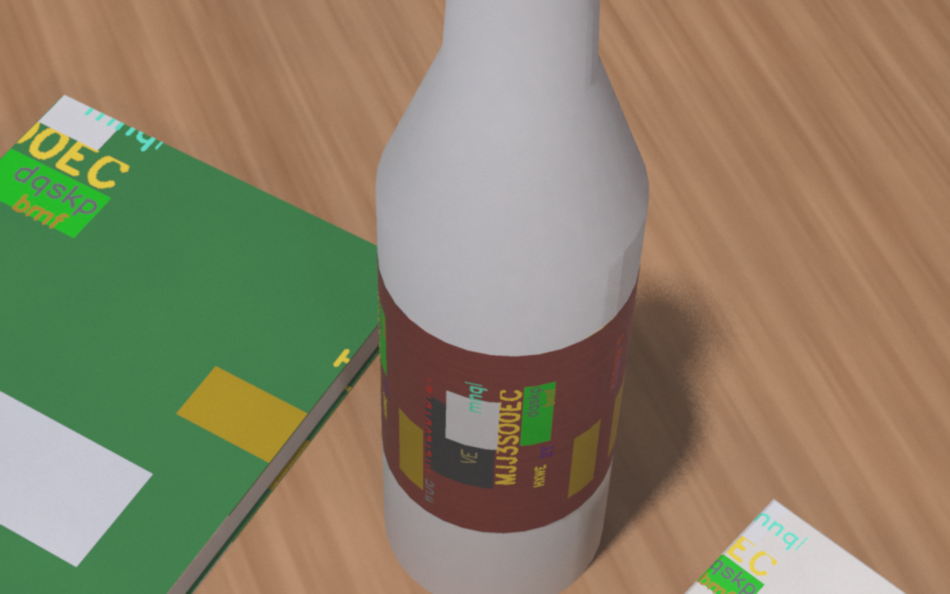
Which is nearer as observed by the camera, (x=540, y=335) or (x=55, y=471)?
(x=540, y=335)

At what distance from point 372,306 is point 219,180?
6.6 centimetres

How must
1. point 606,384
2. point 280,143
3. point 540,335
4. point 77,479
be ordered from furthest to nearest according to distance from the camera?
point 280,143 → point 77,479 → point 606,384 → point 540,335

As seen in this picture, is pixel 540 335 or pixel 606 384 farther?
pixel 606 384

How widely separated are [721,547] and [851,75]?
0.611ft

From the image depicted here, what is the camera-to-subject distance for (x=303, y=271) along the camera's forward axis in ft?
1.906

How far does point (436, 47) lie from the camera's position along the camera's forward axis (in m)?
0.658

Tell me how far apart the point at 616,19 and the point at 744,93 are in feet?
0.169

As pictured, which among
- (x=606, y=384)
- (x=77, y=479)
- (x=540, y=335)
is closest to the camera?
(x=540, y=335)

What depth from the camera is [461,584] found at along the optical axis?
1.716 ft

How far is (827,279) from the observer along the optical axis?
60.2cm

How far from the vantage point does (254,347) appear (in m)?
0.564

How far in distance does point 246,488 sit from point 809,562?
0.507 ft

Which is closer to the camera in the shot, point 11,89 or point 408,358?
point 408,358

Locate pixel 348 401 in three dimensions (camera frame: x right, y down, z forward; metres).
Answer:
(-0.036, 0.030, 0.572)

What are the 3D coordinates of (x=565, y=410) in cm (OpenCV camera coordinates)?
(2.1, 2.6, 46.3)

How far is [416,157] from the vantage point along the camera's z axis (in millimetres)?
419

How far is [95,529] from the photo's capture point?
52.7cm

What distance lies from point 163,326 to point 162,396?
0.024 m

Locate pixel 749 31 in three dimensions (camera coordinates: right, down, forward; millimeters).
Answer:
(91, -88, 666)

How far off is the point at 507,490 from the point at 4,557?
5.39 inches

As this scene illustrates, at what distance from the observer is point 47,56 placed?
651 mm

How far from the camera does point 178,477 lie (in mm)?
538
